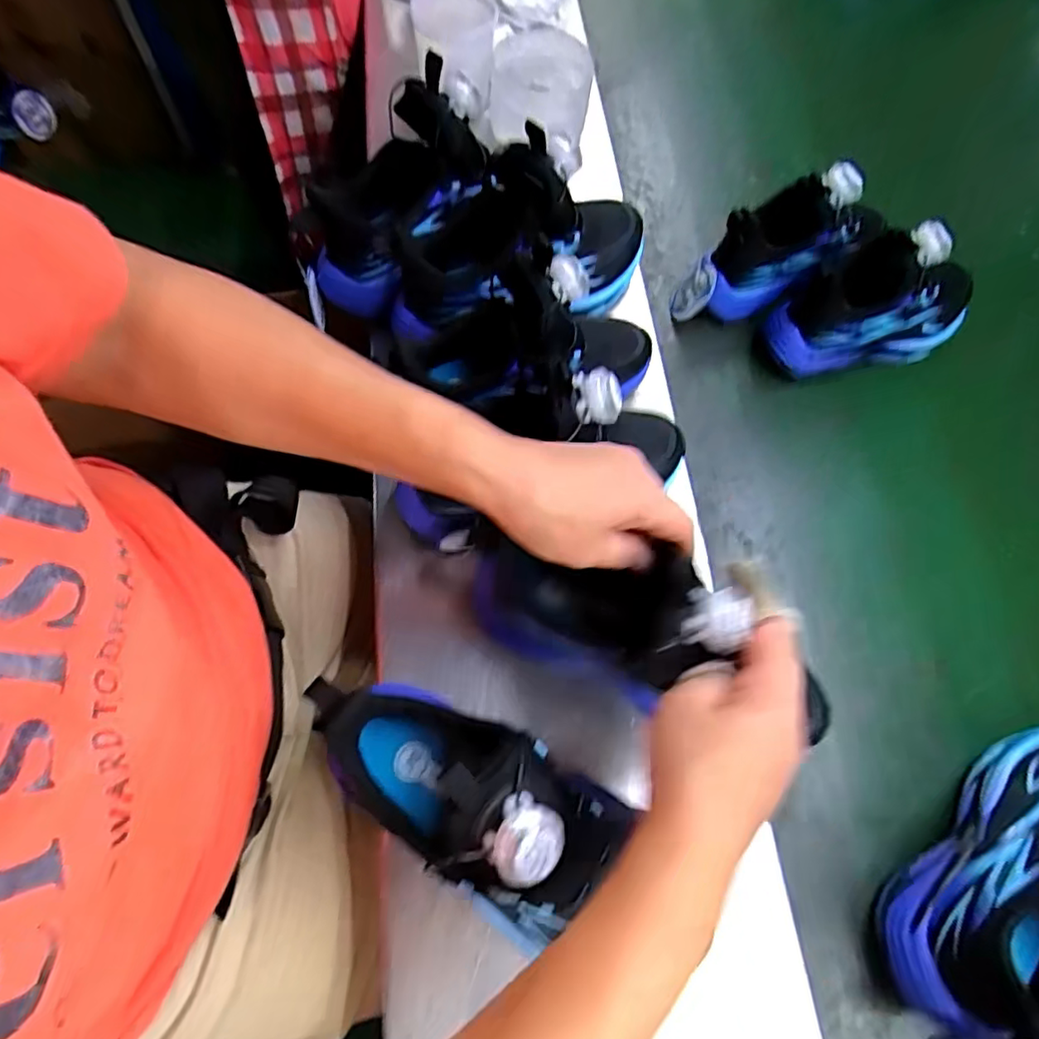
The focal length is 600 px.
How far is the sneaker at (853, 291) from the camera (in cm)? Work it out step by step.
Edge pixels: (774, 368), (960, 264)
True size parallel to the image plane ≈ 17.8 cm
Size in pixels = sqrt((960 - 774)^2 + (368 - 264)^2) = 213 px
Depth = focal length * true size / size in pixels = 600 * 17.8 / 213 = 50.1 cm
